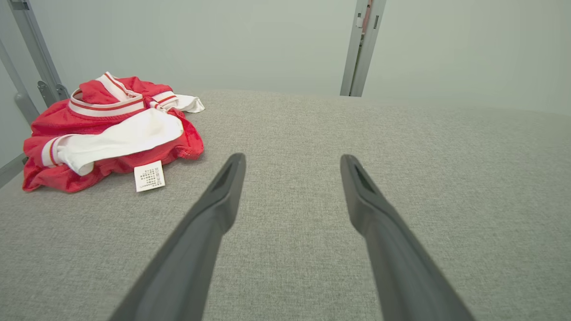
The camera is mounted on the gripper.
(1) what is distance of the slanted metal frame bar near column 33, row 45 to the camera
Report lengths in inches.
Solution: 26.9 in
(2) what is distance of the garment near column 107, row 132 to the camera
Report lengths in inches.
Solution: 9.9 in
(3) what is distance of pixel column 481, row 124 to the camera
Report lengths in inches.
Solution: 15.6 in
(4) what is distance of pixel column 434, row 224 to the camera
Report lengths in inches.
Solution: 8.9 in
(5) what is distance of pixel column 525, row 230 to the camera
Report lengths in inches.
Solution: 8.9 in
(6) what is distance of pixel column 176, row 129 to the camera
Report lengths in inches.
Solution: 10.3 in
